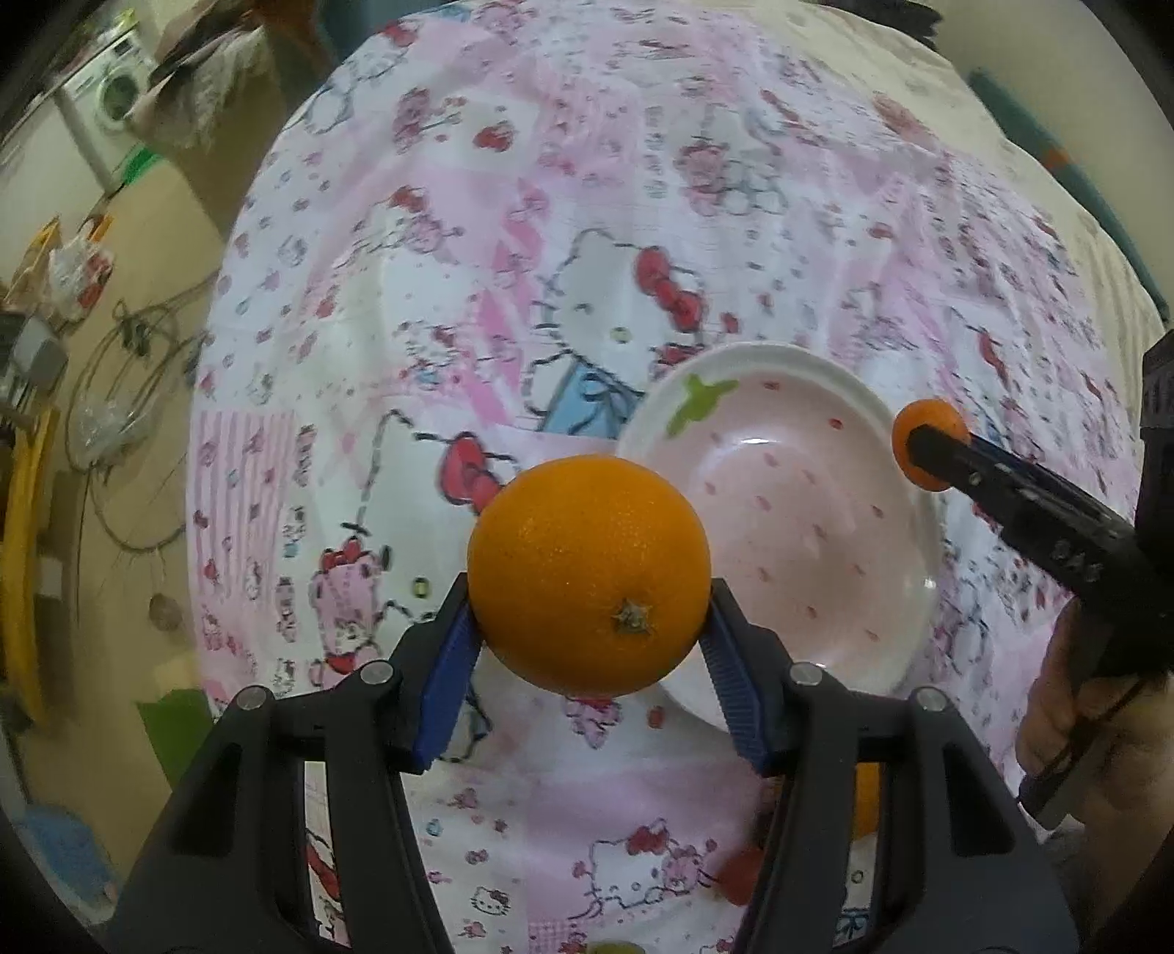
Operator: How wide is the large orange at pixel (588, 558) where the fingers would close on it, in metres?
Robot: approximately 0.055 metres
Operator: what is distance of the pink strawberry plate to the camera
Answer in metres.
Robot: approximately 0.219 metres
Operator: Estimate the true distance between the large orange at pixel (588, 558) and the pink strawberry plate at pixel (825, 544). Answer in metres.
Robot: approximately 0.184 metres
